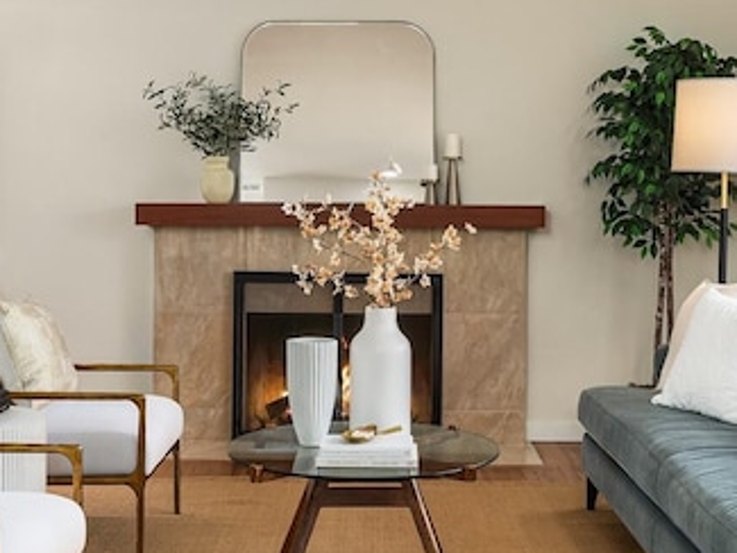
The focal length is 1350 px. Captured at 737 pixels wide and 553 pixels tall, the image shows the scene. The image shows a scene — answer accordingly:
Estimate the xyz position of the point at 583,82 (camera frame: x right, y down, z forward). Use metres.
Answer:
(1.08, -0.97, 6.79)

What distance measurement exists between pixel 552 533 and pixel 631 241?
209 cm

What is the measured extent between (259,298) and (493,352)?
46.0 inches

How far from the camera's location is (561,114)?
6792mm

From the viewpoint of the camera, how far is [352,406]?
4127 millimetres

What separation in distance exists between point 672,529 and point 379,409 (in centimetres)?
93

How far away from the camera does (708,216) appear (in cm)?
663

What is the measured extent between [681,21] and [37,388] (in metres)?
3.88

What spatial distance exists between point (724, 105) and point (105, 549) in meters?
3.11

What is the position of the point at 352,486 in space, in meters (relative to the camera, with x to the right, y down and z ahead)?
(-0.04, 0.58, 3.75)

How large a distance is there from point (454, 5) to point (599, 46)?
76 centimetres

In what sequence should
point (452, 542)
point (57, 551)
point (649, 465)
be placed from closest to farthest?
point (57, 551)
point (649, 465)
point (452, 542)

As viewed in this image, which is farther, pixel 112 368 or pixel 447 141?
pixel 447 141

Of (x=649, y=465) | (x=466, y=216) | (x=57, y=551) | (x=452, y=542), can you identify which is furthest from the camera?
(x=466, y=216)

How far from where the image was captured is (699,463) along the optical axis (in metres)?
3.71

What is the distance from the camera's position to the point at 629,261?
681cm

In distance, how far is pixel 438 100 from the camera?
6.78 metres

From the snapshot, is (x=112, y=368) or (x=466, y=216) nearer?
(x=112, y=368)

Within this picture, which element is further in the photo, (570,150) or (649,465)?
(570,150)

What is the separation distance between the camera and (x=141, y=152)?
6.80m

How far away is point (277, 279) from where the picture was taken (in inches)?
256

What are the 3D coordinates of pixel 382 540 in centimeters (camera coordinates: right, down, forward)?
(5, 92, 470)

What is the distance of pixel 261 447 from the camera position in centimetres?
406
